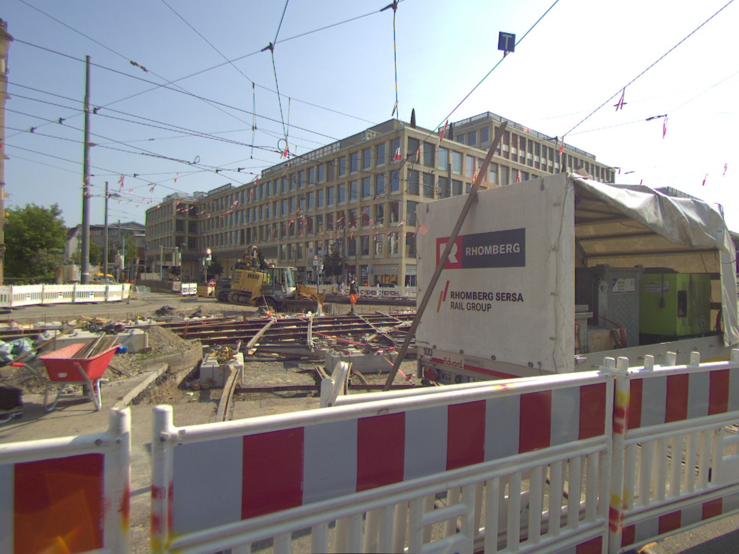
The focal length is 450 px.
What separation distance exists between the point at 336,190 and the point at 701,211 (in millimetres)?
61635

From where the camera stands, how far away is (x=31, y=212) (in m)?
49.2

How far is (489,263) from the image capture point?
184 inches

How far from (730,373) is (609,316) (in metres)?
2.29

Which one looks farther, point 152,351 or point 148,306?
point 148,306

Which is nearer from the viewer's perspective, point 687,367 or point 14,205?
point 687,367

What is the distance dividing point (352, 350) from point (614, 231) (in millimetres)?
5747

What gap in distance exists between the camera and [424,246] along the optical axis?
5476 millimetres

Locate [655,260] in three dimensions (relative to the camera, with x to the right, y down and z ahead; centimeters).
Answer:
(416, -23, 671)

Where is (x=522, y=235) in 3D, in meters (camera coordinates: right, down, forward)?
(1.43, -0.37, 4.27)

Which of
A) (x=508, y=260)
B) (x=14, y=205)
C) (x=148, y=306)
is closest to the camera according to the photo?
(x=508, y=260)

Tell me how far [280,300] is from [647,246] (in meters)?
22.3

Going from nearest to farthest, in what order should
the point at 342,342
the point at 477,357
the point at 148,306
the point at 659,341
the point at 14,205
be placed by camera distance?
the point at 477,357 → the point at 659,341 → the point at 342,342 → the point at 148,306 → the point at 14,205

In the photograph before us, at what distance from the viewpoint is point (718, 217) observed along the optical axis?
559 cm

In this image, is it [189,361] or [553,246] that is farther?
[189,361]

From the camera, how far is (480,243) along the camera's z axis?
4720 millimetres

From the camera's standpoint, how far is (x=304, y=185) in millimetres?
71453

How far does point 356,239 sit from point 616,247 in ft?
178

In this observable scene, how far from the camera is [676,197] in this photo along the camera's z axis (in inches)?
207

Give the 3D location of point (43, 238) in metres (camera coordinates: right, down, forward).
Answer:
(-36.42, -4.15, 50.27)

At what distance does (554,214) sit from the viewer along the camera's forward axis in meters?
4.00

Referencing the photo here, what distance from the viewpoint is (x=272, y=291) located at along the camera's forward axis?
27.0 meters

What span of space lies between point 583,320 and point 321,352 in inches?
285
